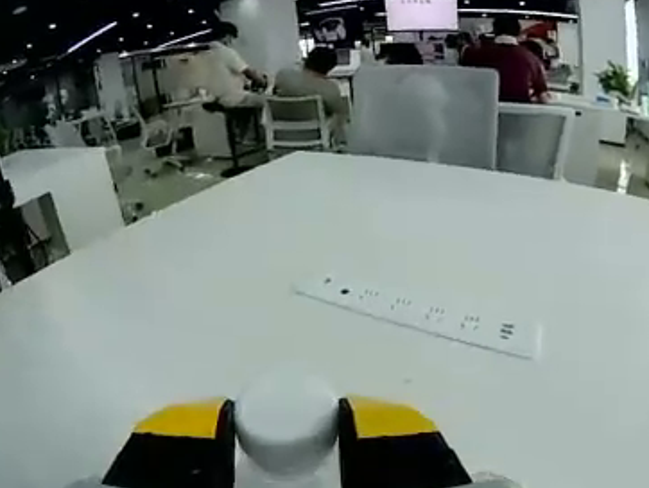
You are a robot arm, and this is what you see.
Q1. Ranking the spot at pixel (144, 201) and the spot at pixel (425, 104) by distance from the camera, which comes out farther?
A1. Looks like the spot at pixel (144, 201).

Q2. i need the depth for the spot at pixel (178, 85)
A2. 4.90 metres or so.

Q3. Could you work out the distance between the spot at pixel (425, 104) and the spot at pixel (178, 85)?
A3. Approximately 4.94 metres.

